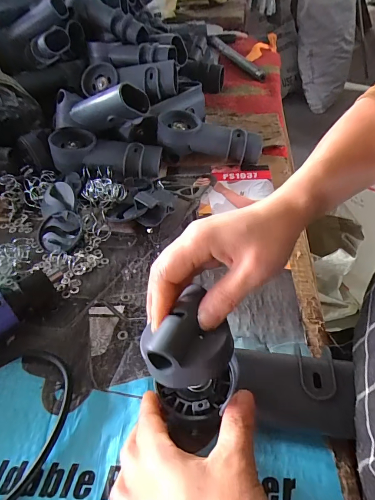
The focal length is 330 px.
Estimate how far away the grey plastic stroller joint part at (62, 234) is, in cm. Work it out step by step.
Opposite edges: (38, 232), (82, 232)
Actual size ≈ 5.3 cm
Apparent size = 82 - 38 = 44 px
Distance = focal length * actual size / apparent size = 330 * 5.3 / 44 = 39.8 cm
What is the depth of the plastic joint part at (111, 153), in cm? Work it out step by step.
Opposite edges: (49, 149), (161, 155)
Actual size ≈ 16.6 cm
Apparent size = sqrt((161 - 49)^2 + (155 - 149)^2) = 112 px
Distance = focal length * actual size / apparent size = 330 * 16.6 / 112 = 48.9 cm
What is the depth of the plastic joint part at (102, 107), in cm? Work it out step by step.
Opposite edges: (55, 114), (149, 102)
Actual size ≈ 13.5 cm
Apparent size = sqrt((149 - 55)^2 + (114 - 102)^2) = 95 px
Distance = focal length * actual size / apparent size = 330 * 13.5 / 95 = 46.9 cm
